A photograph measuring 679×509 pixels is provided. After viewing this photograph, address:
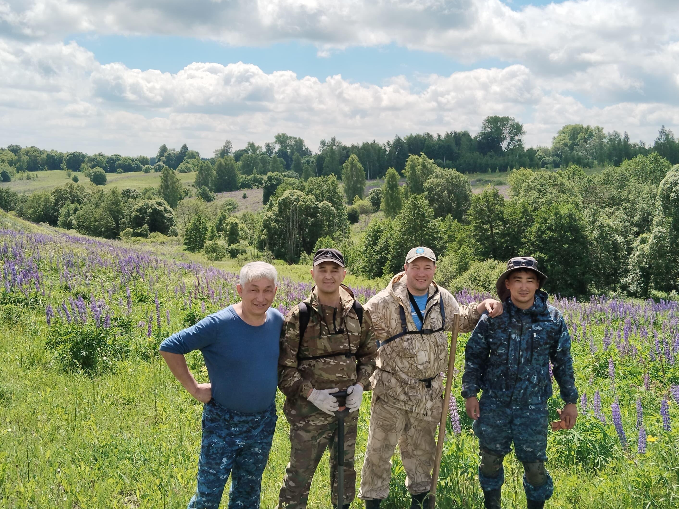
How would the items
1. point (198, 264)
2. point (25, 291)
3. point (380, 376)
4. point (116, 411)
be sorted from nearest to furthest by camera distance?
point (380, 376), point (116, 411), point (25, 291), point (198, 264)

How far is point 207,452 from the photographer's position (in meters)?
3.96

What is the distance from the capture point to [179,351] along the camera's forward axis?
3.77 meters

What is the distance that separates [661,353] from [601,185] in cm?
6557

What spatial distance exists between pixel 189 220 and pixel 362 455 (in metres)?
64.6

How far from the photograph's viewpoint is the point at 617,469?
201 inches

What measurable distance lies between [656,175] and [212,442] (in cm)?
8356

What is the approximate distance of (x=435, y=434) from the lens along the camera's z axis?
4789mm

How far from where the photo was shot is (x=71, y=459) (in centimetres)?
570

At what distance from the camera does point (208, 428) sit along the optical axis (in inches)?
157

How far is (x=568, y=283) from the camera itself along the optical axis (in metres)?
39.0

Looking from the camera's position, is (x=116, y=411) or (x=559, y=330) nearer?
(x=559, y=330)

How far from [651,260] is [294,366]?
3905cm

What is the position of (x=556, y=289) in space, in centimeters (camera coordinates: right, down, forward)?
(1598, 259, 3894)

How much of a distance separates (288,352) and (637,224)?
172 feet

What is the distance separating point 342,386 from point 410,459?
106 centimetres

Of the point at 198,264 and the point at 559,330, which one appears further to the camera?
the point at 198,264

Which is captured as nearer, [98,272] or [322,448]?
[322,448]

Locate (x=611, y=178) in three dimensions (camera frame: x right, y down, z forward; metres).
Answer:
(37.19, -10.40, 72.07)

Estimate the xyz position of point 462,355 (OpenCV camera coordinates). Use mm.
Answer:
(2209, 1804, 9524)

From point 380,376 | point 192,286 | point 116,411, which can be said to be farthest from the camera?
point 192,286

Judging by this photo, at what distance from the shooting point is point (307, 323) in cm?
423

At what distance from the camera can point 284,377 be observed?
165 inches
